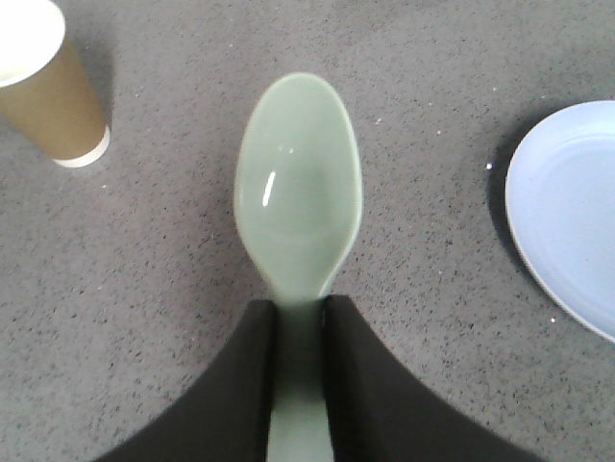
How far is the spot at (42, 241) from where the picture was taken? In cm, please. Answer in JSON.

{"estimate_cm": 41.0}

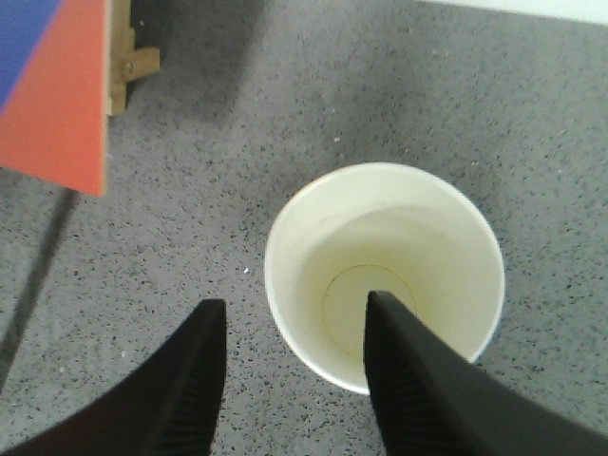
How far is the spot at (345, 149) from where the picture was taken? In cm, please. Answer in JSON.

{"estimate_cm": 34.6}

